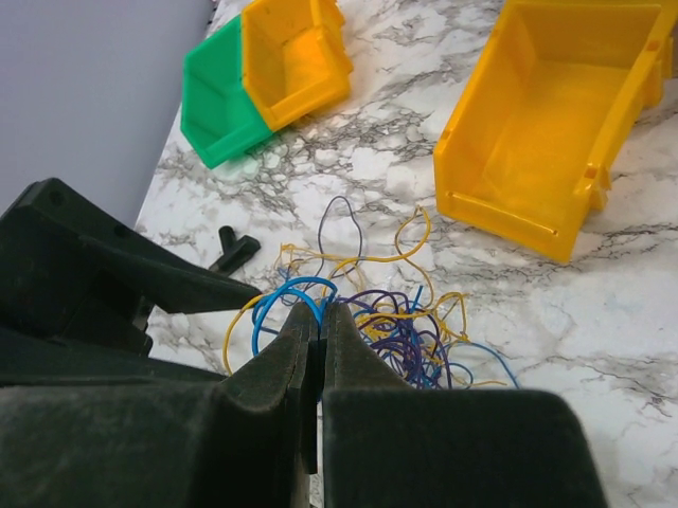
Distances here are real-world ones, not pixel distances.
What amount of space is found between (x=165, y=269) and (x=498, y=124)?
0.315 meters

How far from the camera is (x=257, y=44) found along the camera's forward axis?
0.565 m

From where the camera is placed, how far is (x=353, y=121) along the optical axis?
50.9cm

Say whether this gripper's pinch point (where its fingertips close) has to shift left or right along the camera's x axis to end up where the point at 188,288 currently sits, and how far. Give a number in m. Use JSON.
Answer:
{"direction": "left", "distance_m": 0.072}

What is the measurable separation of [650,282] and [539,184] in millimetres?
114

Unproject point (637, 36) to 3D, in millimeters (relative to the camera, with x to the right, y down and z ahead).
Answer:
(211, -157, 294)

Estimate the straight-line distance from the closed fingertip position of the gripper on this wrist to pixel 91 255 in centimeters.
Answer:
13.1

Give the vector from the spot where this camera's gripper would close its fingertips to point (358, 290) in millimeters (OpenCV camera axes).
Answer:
(24, 16, 289)

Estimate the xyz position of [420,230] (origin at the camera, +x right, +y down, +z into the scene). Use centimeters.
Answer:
(7.8, -2.6, 41.8)

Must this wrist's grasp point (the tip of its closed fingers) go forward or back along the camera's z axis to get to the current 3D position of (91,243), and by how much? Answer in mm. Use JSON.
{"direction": "forward", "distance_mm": 51}

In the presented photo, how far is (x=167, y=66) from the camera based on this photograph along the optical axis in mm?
789

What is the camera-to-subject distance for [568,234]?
295 millimetres

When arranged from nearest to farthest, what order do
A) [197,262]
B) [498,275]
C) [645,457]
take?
[645,457] → [498,275] → [197,262]

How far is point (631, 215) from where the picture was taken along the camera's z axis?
0.321m

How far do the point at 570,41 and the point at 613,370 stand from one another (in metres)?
0.262

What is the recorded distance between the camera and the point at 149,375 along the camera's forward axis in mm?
170

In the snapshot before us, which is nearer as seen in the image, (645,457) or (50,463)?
(50,463)

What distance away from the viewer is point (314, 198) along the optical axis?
50.9 cm

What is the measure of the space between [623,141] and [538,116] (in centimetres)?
7.5

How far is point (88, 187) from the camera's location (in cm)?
71.0

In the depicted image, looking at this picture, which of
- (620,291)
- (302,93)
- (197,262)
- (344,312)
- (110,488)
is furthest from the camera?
(197,262)

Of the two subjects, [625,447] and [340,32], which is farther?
[340,32]

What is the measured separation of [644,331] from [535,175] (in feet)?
0.496

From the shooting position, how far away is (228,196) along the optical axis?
60.2 centimetres

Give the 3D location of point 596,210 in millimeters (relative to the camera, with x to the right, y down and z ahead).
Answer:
(207, -38, 335)

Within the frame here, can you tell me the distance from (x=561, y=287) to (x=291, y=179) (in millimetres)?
342
